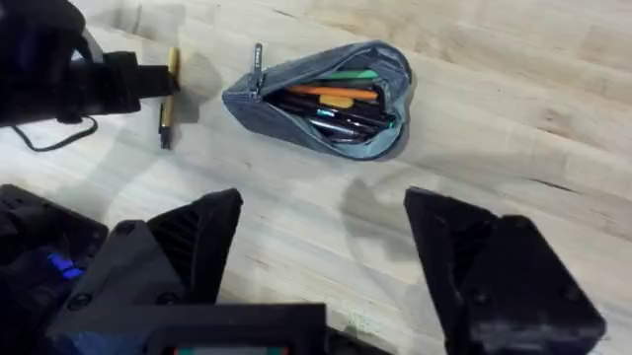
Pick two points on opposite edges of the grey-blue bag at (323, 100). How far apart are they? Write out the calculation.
True size ≈ 21.8 cm
Opposite edges: (223, 100), (406, 100)
Size in the image = 406 - 223 = 183 px
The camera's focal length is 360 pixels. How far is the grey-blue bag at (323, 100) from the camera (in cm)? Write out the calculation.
Depth = focal length × true size / size in the image = 360 × 21.8 / 183 = 42.9 cm
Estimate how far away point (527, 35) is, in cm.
43.1
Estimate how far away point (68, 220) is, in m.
0.552
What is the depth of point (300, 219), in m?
0.494
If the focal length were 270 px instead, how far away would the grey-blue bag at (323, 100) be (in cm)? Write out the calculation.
Depth = focal length × true size / size in the image = 270 × 21.8 / 183 = 32.2 cm
